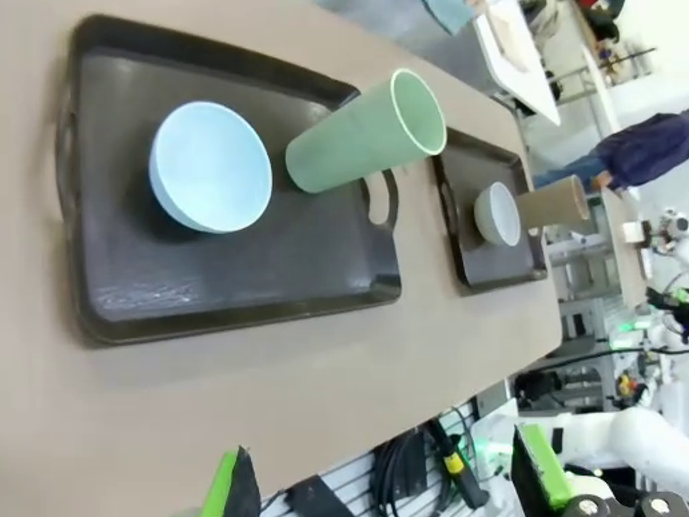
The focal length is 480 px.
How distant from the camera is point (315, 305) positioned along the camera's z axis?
555 millimetres

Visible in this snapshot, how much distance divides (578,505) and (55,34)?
1.573ft

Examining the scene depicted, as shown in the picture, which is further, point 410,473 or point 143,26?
point 410,473

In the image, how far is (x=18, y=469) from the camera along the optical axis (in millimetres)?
270

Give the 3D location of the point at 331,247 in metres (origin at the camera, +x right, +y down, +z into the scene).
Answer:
(-0.016, -0.014, 0.612)

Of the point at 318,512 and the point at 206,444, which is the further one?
the point at 318,512

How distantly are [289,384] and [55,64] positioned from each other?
406mm

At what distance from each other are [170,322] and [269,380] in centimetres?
14.5

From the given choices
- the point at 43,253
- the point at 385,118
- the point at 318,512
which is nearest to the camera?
the point at 43,253

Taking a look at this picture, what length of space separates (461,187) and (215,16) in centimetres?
51.7

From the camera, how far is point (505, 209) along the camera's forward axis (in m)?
0.881

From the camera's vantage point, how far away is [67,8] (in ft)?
1.182

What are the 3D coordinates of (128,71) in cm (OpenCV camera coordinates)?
(-20.7, -18.1, 41.1)

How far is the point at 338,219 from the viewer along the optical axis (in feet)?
2.078

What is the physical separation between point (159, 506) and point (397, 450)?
56.1 cm

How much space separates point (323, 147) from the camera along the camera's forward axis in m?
0.501

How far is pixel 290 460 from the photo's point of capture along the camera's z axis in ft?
1.625

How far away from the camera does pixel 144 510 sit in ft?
1.137

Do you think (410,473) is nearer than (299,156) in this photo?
No

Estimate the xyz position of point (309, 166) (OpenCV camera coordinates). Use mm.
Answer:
(-39, -101, 526)

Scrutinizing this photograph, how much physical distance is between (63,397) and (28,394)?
0.029 metres

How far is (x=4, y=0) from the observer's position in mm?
304

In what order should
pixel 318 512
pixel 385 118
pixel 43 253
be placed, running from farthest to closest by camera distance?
pixel 318 512
pixel 385 118
pixel 43 253
